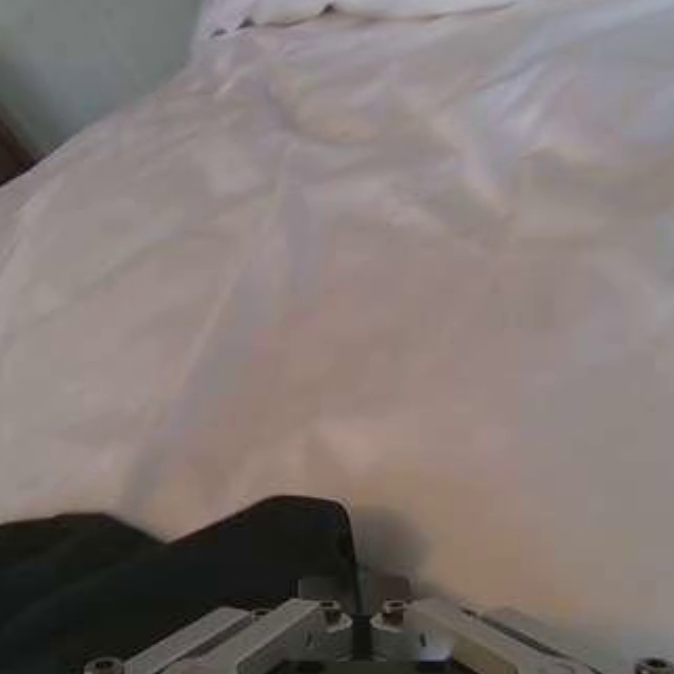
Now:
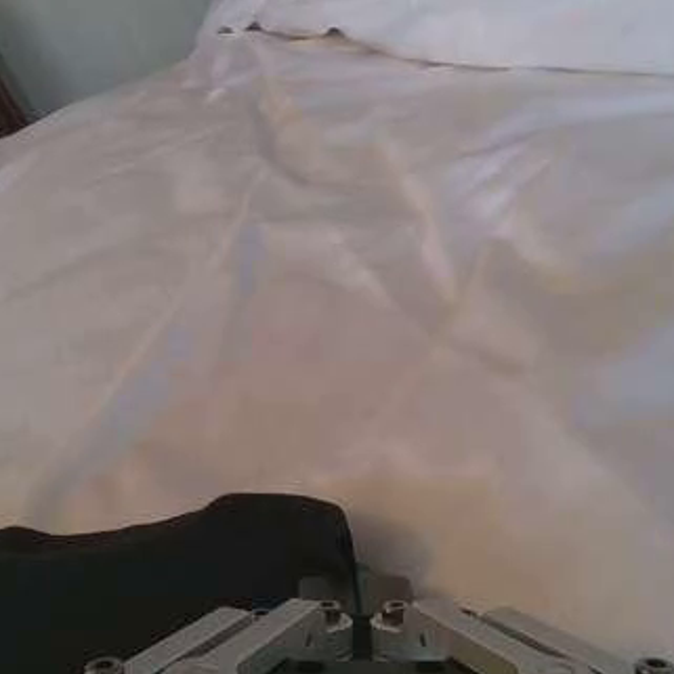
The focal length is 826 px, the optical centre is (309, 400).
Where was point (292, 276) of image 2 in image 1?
[344, 225]
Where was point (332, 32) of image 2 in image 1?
[328, 9]
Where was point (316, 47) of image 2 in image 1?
[315, 26]
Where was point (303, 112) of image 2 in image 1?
[318, 84]
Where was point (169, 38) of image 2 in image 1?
[158, 58]
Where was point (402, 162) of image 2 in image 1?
[427, 106]
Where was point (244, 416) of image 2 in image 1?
[328, 351]
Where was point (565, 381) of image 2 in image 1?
[637, 244]
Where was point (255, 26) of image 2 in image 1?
[247, 22]
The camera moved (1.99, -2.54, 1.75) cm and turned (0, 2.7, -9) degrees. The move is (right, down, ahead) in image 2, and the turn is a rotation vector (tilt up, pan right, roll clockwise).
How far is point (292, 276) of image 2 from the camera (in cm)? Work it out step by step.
In image 1: (344, 225)
Lens distortion: small
With the camera's turn undone = (344, 225) rotated by (0, -2.7, 9) degrees = (332, 230)
Disparity in y = 230 − 276 = -46 px
Pixels from centre = 230 − 400 = -170 px
Depth = (focal length × move down − pixels from centre × move ahead) / disparity = (826 × (-2.54) − (-170) × 1.75) / (-46) = (-2098.04 − (-297.5)) / (-46) = -1800.54 / (-46) = 39.1 cm
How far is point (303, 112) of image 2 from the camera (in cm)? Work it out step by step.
In image 1: (318, 84)
Lens distortion: small
With the camera's turn undone = (318, 84) rotated by (0, -2.7, 9) degrees = (329, 87)
Disparity in x = 329 − 303 = 26 px
Pixels from centre = 329 − 309 = 20 px
Depth = (focal length × move right − pixels from centre × move ahead) / disparity = (826 × 1.99 − 20 × 1.75) / 26 = (1643.74 − 35) / 26 = 1608.74 / 26 = 61.9 cm
